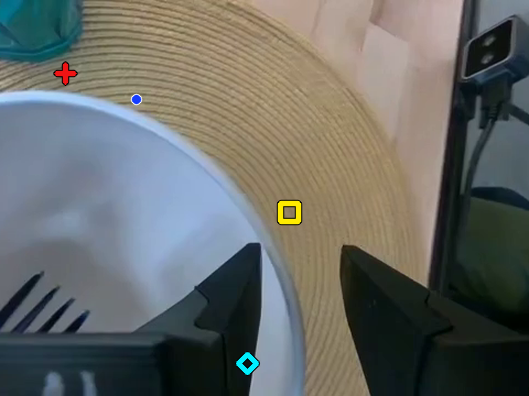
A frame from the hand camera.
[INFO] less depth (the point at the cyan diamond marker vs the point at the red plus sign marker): The point at the cyan diamond marker
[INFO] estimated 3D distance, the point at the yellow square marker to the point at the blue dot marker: 4.6 inches
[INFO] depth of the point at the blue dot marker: 8.4 inches
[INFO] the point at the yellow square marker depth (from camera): 9.2 inches
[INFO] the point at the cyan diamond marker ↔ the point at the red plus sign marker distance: 7.7 inches
